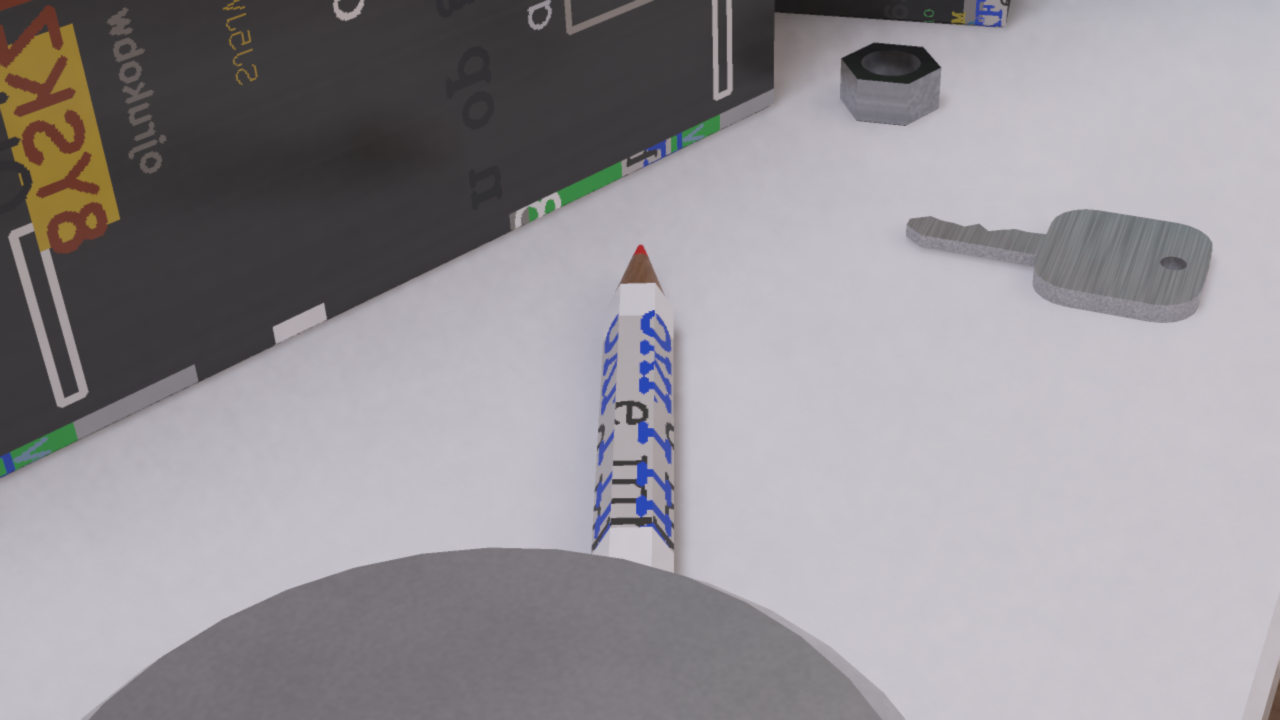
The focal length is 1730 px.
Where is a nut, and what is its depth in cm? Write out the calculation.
Pixel: (890, 83)
Opposite edges: (840, 79), (939, 88)
Apparent span = sqrt((939 - 840)**2 + (88 - 79)**2) = 99 px
True span ~ 1.8 cm
Depth = focal length * true span / apparent span = 1730 * 1.8 / 99 = 31.5 cm
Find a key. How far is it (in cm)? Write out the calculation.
Pixel: (1093, 260)
Opposite edges: (906, 230), (1205, 279)
Apparent span = sqrt((1205 - 906)**2 + (279 - 230)**2) = 303 px
True span ~ 4.7 cm
Depth = focal length * true span / apparent span = 1730 * 4.7 / 303 = 26.8 cm
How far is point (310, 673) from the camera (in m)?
0.16
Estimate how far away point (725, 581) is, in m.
0.22
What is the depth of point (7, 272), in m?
0.23
